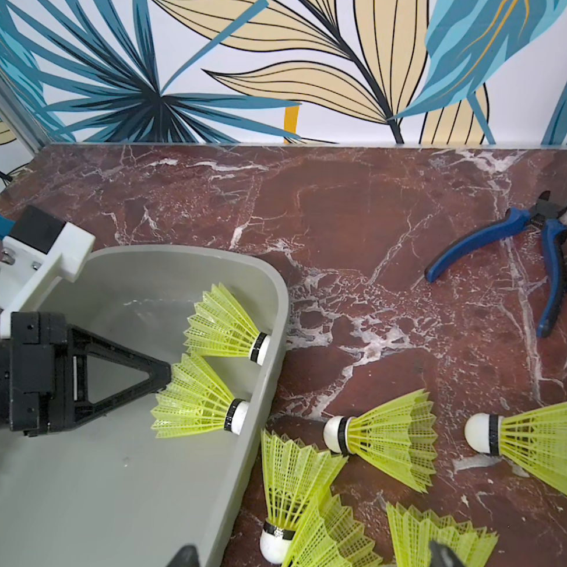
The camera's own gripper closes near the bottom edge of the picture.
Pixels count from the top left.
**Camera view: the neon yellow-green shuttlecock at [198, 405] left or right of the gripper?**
left

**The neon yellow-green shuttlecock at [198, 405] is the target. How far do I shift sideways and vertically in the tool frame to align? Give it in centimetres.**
left: 9, then down: 9

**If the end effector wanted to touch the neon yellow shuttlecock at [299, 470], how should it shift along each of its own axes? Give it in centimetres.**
left: 1, then down: 10, then forward: 13

